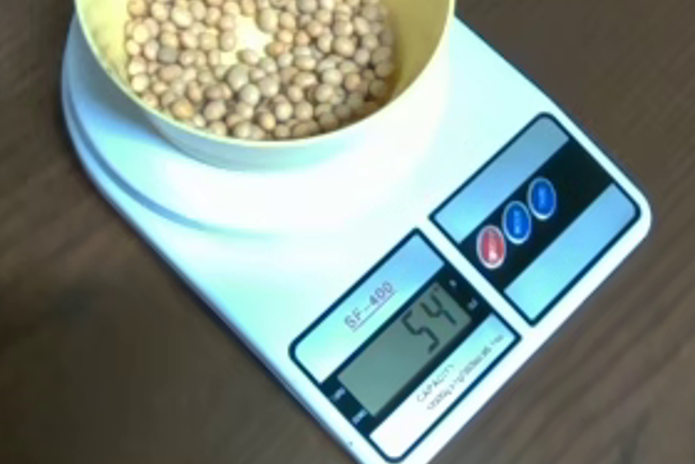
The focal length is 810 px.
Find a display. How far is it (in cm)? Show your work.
Location: (423, 331)
Edges: (356, 397), (453, 301)
Apparent size = sqrt((453 - 356)**2 + (397 - 301)**2) = 136 px
Actual size ~ 5.0 cm
Depth = focal length * actual size / apparent size = 810 * 5.0 / 136 = 29.8 cm
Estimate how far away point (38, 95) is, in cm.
32.8
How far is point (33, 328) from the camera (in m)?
0.298
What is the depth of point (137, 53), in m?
0.281
